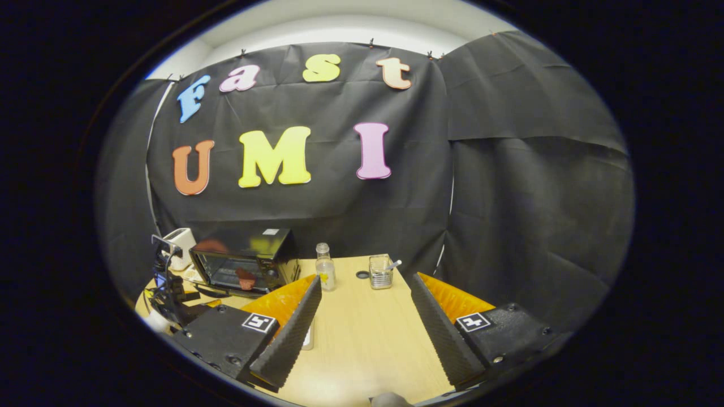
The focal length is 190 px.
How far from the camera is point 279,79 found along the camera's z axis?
62.5 centimetres

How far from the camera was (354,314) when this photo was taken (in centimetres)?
43.1

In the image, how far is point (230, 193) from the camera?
27.78 inches

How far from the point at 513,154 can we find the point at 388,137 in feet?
1.870

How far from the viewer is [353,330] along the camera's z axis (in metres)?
0.369

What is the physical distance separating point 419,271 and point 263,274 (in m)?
0.892

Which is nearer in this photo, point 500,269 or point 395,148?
point 500,269

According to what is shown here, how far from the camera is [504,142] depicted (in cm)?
51.0

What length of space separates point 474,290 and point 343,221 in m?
0.775

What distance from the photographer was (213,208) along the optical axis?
2.281 feet

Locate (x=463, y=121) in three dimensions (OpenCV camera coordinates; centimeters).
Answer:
(50.2, -49.0, 70.3)

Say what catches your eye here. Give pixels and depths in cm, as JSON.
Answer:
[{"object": "meat", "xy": [245, 278], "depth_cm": 47.3}, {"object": "oven", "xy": [243, 243], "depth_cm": 47.8}]

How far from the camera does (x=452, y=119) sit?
77.2 cm

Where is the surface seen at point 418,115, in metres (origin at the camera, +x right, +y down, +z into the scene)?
(0.290, -0.549, 0.799)

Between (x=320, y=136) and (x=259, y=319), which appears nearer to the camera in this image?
(x=259, y=319)

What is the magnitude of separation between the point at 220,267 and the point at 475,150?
4.030 feet

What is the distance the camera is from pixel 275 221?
2.581ft

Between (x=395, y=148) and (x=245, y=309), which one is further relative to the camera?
(x=395, y=148)
